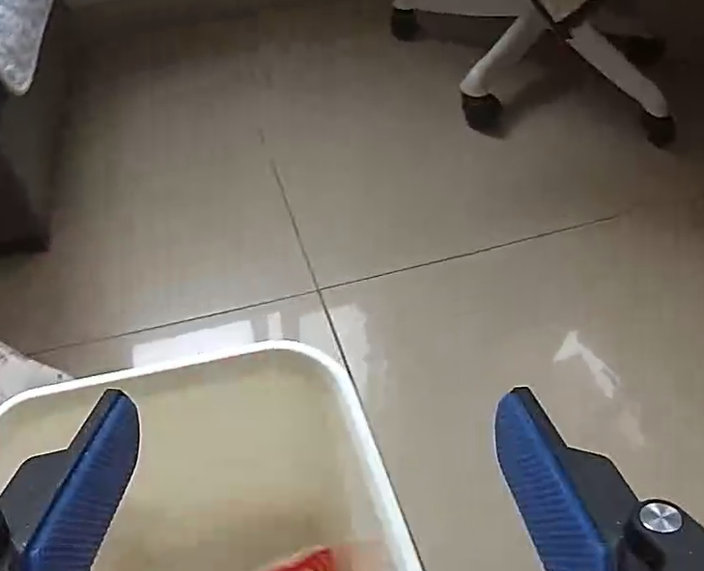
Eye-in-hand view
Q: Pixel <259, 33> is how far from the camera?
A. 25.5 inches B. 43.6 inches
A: B. 43.6 inches
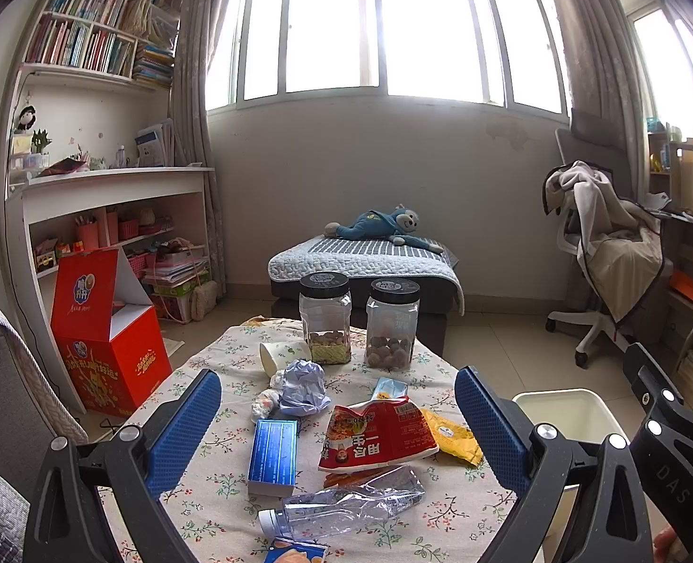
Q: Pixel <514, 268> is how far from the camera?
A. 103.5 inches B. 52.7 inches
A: B. 52.7 inches
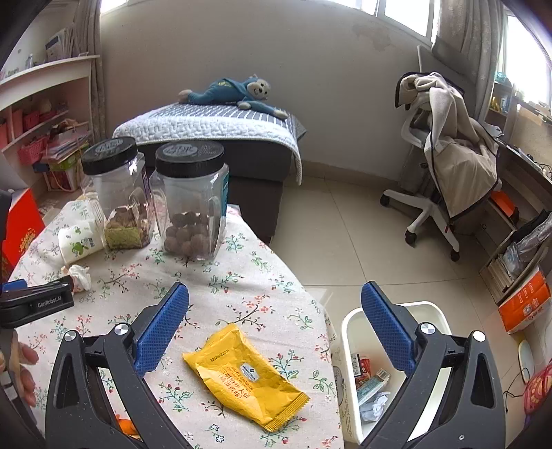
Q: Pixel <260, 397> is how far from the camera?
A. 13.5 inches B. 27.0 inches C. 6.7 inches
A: C. 6.7 inches
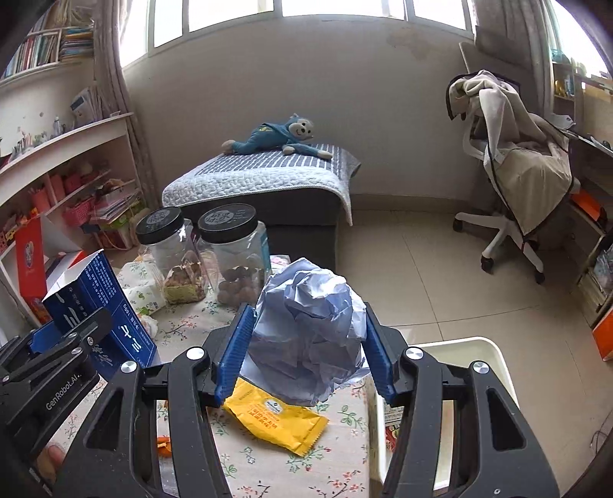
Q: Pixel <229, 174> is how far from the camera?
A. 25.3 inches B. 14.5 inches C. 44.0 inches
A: A. 25.3 inches
